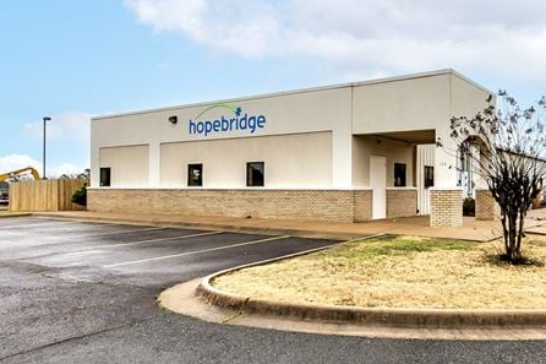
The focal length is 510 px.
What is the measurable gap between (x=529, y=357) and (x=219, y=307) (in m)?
3.63

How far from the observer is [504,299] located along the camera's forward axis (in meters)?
5.46

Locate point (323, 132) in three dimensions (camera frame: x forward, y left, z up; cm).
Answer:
(1914, -205, 181)

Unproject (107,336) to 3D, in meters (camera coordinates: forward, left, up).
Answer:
(5.44, 1.56, -1.54)

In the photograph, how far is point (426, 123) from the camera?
1612 centimetres

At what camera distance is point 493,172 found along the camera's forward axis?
9.90 metres

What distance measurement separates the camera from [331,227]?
16706 mm

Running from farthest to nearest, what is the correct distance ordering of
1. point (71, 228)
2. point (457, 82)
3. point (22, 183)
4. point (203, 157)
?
point (22, 183) > point (203, 157) > point (71, 228) > point (457, 82)

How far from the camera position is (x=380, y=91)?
1739 centimetres

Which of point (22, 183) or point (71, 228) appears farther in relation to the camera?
point (22, 183)

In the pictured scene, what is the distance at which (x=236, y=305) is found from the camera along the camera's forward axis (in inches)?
240

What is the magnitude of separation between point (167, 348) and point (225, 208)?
17391mm

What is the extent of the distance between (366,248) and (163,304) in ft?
17.8

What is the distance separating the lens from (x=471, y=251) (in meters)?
9.88

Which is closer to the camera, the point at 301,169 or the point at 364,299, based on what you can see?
the point at 364,299

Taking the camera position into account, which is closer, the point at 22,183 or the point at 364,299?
the point at 364,299

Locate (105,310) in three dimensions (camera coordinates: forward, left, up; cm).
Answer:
(654, 188, -154)

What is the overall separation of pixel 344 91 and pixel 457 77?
418 cm

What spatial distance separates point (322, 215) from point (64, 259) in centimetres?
946

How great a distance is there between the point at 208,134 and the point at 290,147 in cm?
457

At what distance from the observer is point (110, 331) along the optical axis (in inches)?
221

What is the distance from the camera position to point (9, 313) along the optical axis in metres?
6.66

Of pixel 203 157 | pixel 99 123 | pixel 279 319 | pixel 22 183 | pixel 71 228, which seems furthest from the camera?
pixel 22 183
